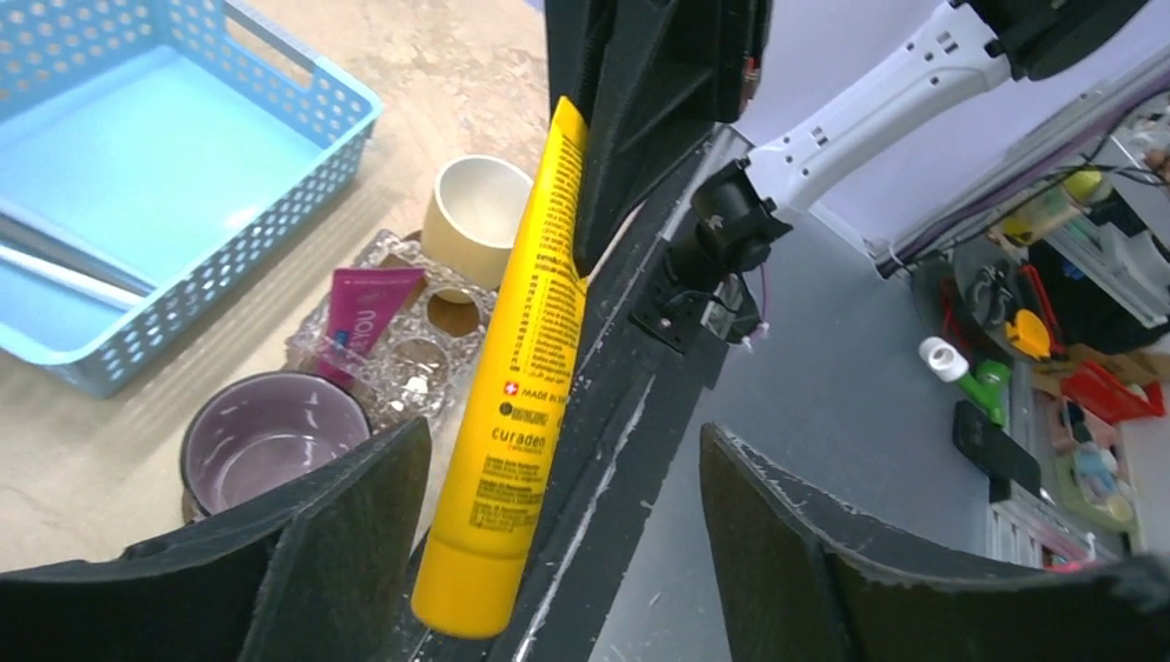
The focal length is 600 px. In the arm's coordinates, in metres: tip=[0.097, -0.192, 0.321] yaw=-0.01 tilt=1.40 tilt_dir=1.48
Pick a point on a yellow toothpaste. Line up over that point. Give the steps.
Yellow toothpaste: at (531, 373)
Where the gripper would land: (539, 453)
Gap right in the image ≈ -0.007 m
Gap up in the image ≈ 0.019 m
Image right, in the arm's axes = (cos(yaw), sin(yaw)) = (cos(-0.01), sin(-0.01)) = (1.000, -0.010)
Image up, in the arm's axes = (-sin(yaw), cos(yaw)) = (0.010, 1.000)
Move = gap right * image right + gap up * image up = -0.007 * (1.000, -0.010) + 0.019 * (0.010, 1.000) = (-0.007, 0.019) m
Target = tip + move = (0.097, -0.192) + (-0.007, 0.019) = (0.090, -0.173) m
Distance to move = sqrt((-0.007)^2 + 0.019^2) = 0.02025 m
Lined up before the move (within 0.02 m)? 0.02025 >= 0.02, so no
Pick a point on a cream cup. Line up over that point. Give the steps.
Cream cup: at (476, 213)
Where the gripper would land: (539, 453)
Gap right in the image ≈ 0.010 m, ignoring height (the point only appears left of the landing spot because of the viewpoint)
Gap up in the image ≈ 0.244 m
Image right, in the arm's axes = (cos(yaw), sin(yaw)) = (cos(-0.01), sin(-0.01)) = (1.000, -0.010)
Image up, in the arm's axes = (-sin(yaw), cos(yaw)) = (0.010, 1.000)
Move = gap right * image right + gap up * image up = 0.010 * (1.000, -0.010) + 0.244 * (0.010, 1.000) = (0.012, 0.244) m
Target = tip + move = (0.097, -0.192) + (0.012, 0.244) = (0.109, 0.052) m
Distance to move = sqrt(0.012^2 + 0.244^2) = 0.244 m
Lined up before the move (within 0.02 m)? 0.244 >= 0.02, so no
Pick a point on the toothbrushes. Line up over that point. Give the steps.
Toothbrushes: at (55, 255)
Where the gripper would land: (539, 453)
Gap right in the image ≈ -0.245 m
Gap up in the image ≈ 0.190 m
Image right, in the arm's axes = (cos(yaw), sin(yaw)) = (cos(-0.01), sin(-0.01)) = (1.000, -0.010)
Image up, in the arm's axes = (-sin(yaw), cos(yaw)) = (0.010, 1.000)
Move = gap right * image right + gap up * image up = -0.245 * (1.000, -0.010) + 0.190 * (0.010, 1.000) = (-0.243, 0.192) m
Target = tip + move = (0.097, -0.192) + (-0.243, 0.192) = (-0.146, 0.000) m
Distance to move = sqrt((-0.243)^2 + 0.192^2) = 0.310 m
Lined up before the move (within 0.02 m)? 0.310 >= 0.02, so no
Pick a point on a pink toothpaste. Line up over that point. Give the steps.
Pink toothpaste: at (362, 311)
Where the gripper would land: (539, 453)
Gap right in the image ≈ -0.051 m
Gap up in the image ≈ 0.121 m
Image right, in the arm's axes = (cos(yaw), sin(yaw)) = (cos(-0.01), sin(-0.01)) = (1.000, -0.010)
Image up, in the arm's axes = (-sin(yaw), cos(yaw)) = (0.010, 1.000)
Move = gap right * image right + gap up * image up = -0.051 * (1.000, -0.010) + 0.121 * (0.010, 1.000) = (-0.050, 0.122) m
Target = tip + move = (0.097, -0.192) + (-0.050, 0.122) = (0.047, -0.070) m
Distance to move = sqrt((-0.050)^2 + 0.122^2) = 0.132 m
Lined up before the move (within 0.02 m)? 0.132 >= 0.02, so no
